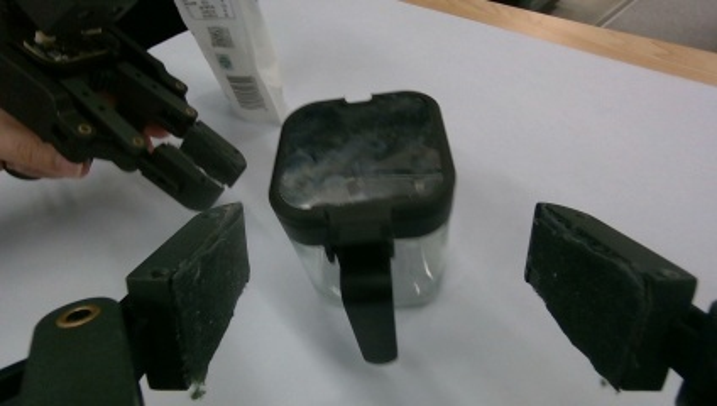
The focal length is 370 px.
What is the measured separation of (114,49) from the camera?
0.210m

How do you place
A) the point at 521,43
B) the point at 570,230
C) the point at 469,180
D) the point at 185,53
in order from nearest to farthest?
the point at 570,230
the point at 469,180
the point at 521,43
the point at 185,53

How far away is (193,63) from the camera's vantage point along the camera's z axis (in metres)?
0.405

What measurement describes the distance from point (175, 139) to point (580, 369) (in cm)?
32.7

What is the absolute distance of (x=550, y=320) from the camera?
183mm

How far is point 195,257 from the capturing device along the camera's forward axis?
7.0 centimetres

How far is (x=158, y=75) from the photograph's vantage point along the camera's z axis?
229 millimetres

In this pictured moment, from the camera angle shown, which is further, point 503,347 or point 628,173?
point 628,173

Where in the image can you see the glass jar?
[364,212]

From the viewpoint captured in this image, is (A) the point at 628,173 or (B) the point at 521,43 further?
(B) the point at 521,43

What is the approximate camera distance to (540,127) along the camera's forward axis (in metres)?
0.270

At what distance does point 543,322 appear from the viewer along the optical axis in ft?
0.599

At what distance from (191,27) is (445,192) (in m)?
0.239

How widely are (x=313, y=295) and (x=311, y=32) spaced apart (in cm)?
32.2

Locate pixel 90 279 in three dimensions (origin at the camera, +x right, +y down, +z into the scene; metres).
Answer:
(-0.174, 0.050, 0.237)

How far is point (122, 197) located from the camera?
0.283m

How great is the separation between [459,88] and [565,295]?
26.3cm

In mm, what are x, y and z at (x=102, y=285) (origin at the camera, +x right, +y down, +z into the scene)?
(-163, 53, 233)
